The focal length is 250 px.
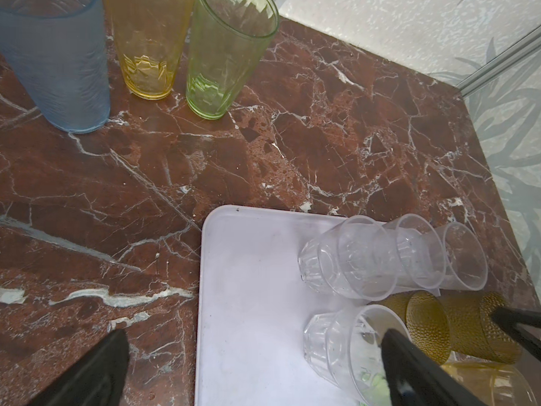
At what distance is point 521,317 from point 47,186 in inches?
17.17

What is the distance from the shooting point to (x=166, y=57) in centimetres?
27.1

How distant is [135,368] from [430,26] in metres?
0.801

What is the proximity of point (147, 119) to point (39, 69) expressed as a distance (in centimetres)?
12.9

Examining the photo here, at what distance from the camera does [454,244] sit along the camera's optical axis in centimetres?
39.0

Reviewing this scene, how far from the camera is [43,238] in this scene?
0.228m

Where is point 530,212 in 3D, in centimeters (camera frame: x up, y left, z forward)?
(-2.2, -61.5, 63.1)

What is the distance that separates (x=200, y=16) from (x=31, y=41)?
13.2 centimetres

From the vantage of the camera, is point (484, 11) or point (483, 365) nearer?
point (483, 365)

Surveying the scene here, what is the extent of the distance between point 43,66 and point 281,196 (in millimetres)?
275

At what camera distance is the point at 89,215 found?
0.250 m

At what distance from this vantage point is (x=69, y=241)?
0.236 meters

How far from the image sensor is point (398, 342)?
8.9 centimetres

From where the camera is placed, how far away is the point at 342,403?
0.997 ft

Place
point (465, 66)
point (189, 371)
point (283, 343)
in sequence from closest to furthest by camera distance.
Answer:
point (189, 371)
point (283, 343)
point (465, 66)

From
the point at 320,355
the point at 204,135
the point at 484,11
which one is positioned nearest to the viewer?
the point at 320,355

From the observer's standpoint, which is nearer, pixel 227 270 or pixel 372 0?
pixel 227 270

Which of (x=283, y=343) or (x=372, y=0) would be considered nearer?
(x=283, y=343)

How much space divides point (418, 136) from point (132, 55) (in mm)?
557

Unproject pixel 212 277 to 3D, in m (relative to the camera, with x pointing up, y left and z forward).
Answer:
(-0.079, 0.067, 0.282)

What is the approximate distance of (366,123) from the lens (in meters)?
0.501

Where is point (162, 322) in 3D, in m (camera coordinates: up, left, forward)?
(-0.113, 0.111, 0.249)

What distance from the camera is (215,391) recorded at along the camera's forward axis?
9.81 inches
